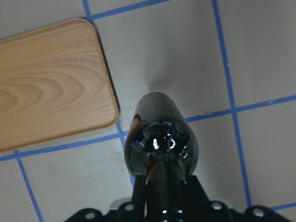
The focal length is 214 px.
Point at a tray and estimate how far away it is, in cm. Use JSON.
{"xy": [46, 88], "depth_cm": 45.1}
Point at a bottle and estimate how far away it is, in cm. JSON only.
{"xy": [159, 139], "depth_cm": 19.1}
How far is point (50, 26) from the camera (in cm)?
42.9
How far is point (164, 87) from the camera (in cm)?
43.9
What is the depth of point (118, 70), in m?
0.436
